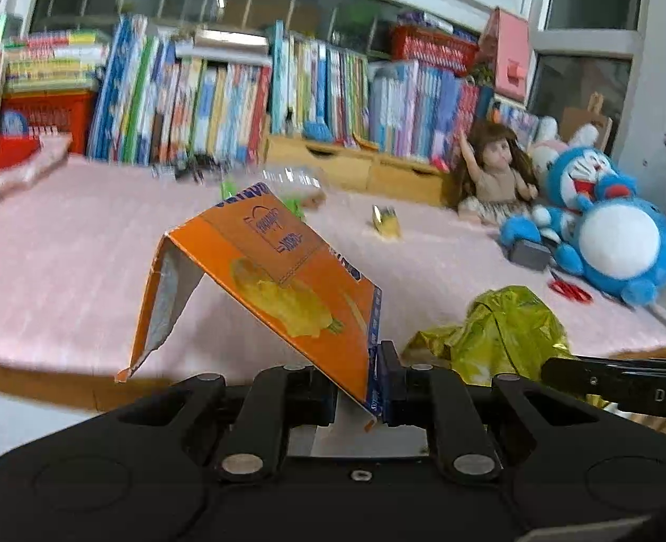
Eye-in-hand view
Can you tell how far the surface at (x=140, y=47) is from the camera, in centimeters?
60.8

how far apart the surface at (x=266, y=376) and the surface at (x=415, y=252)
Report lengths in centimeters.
45.4

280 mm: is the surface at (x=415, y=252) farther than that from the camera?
yes

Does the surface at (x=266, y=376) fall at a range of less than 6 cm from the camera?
no

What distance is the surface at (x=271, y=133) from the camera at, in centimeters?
77.0

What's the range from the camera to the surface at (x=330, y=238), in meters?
0.511

